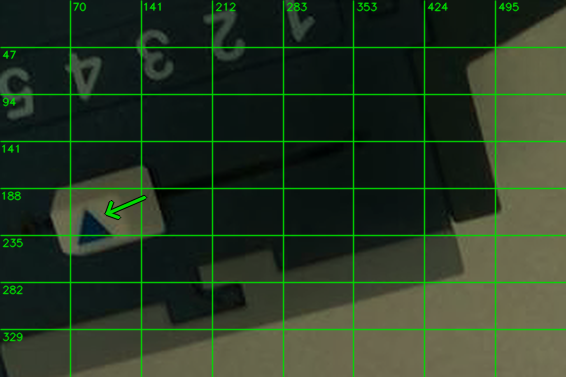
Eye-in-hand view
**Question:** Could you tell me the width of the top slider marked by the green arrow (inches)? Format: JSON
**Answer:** {"estimate_in": 0.8}

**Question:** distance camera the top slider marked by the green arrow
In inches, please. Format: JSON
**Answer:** {"estimate_in": 5.6}

